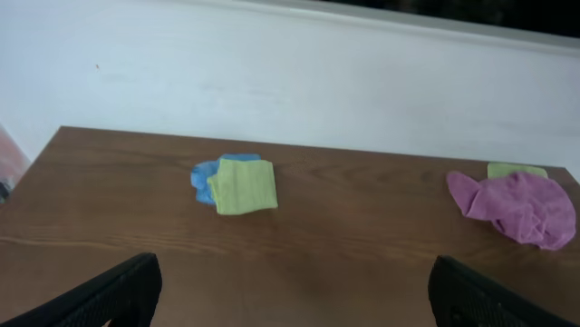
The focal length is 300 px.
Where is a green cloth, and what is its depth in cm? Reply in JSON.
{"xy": [242, 184], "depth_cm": 70.5}
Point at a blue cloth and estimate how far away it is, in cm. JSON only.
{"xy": [204, 171], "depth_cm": 74.1}
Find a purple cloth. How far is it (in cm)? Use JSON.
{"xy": [520, 201], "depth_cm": 77.6}
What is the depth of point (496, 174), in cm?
91.2
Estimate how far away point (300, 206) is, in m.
0.76
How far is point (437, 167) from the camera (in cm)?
91.6
